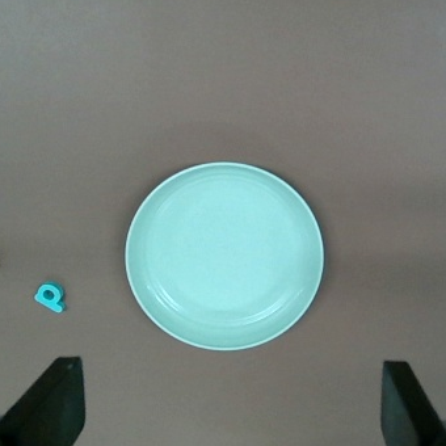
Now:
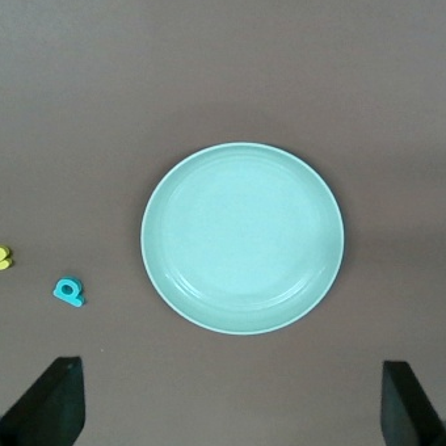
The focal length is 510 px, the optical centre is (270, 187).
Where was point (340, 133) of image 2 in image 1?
[326, 159]
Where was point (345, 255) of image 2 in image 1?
[324, 278]
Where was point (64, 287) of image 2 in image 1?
[46, 293]
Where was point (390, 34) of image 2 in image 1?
[379, 69]
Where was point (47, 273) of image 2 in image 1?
[30, 277]
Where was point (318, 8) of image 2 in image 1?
[312, 39]
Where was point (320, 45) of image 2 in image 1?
[312, 74]
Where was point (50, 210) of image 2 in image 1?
[38, 216]
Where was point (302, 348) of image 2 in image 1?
[276, 367]
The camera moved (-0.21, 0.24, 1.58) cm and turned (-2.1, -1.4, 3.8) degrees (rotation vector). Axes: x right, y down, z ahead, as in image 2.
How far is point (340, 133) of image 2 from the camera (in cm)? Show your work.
Same point in image 1: (326, 159)
Lens distortion: small
Without the rotation = (326, 159) rotated by (2.1, 1.4, -3.8) degrees = (336, 136)
Shift in x = 336 - 340 = -4 px, too small to triangulate
Depth ≈ 49.8 cm
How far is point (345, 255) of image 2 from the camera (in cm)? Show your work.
Same point in image 1: (324, 278)
Lens distortion: small
Without the rotation = (324, 278) rotated by (2.1, 1.4, -3.8) degrees = (342, 255)
Shift in x = 342 - 345 = -3 px, too small to triangulate
Depth ≈ 52.7 cm
